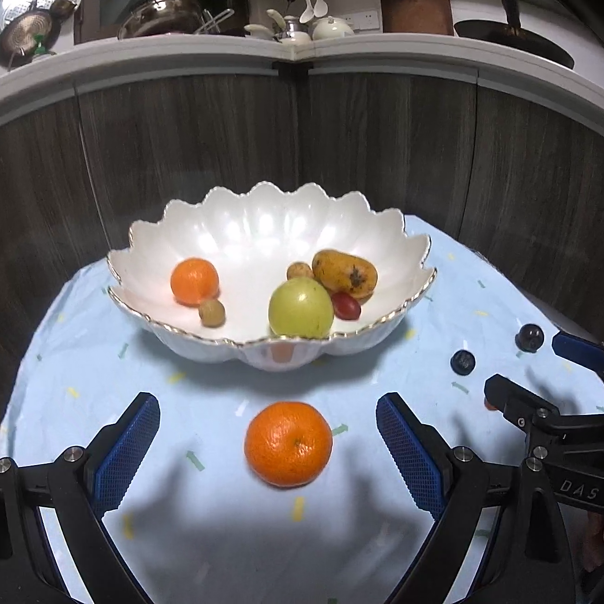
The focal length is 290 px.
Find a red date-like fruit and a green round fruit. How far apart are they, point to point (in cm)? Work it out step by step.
Red date-like fruit: at (347, 309), depth: about 22.5 cm
Green round fruit: at (300, 309), depth: about 19.1 cm
Gap in the image plane: about 4.2 cm
Depth gap = 22.5 - 19.1 = 3.4 cm
Total distance = sqrt(gap in the image plane^2 + depth gap^2) = sqrt(4.2^2 + 3.4^2) = 5.4 cm
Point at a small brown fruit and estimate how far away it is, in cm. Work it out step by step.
Location: (210, 309)
Edge pixels: (211, 299), (212, 327)
Apparent span = sqrt((212 - 211)^2 + (327 - 299)^2) = 28 px
Actual span: about 2.2 cm
Distance from the camera = focal length * actual span / apparent span = 290 * 2.2 / 28 = 22.8 cm
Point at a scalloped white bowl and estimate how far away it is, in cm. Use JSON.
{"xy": [252, 235], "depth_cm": 34.1}
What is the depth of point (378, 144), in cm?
42.6
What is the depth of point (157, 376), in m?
0.203
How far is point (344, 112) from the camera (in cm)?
43.5
